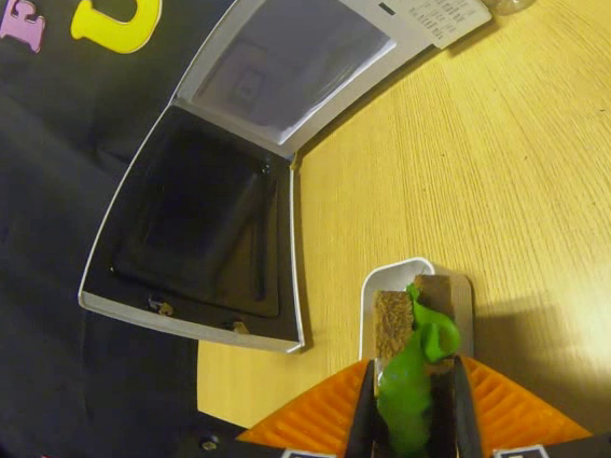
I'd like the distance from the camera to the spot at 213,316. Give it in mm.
I'd say 332 mm.

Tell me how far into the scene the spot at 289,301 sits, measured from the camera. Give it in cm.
About 40.3 cm.

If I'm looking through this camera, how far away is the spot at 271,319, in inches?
That's 14.6 in.

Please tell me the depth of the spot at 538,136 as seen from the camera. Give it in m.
Somewhere near 0.216 m.

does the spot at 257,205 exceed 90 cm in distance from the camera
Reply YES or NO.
NO

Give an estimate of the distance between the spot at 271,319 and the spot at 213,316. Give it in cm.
About 6.7 cm apart.

